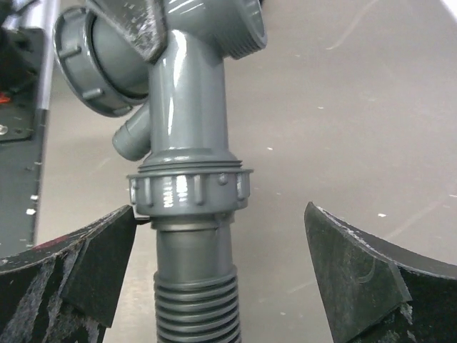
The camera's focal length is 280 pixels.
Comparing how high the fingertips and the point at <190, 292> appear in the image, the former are higher.
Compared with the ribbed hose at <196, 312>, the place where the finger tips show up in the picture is higher.
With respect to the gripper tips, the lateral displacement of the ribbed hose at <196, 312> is 0.5 in left.
